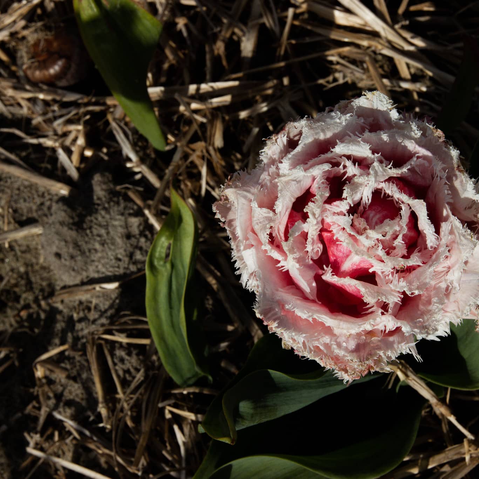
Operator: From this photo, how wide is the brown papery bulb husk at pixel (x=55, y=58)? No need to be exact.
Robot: 26 millimetres
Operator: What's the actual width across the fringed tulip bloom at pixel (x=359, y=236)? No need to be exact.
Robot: 75 millimetres
